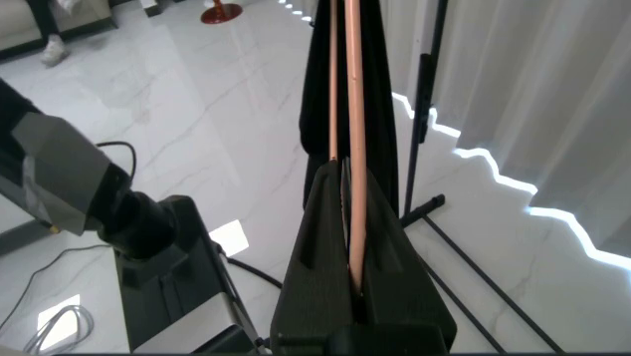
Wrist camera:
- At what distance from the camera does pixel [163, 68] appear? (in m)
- Approx. 2.467m
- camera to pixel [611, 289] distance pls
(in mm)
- Approx. 1051mm
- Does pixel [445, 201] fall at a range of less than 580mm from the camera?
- No
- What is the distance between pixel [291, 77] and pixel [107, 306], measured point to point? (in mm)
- Approx. 1589mm
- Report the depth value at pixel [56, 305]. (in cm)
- Approx. 128.5cm
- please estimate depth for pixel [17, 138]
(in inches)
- Approx. 12.1in
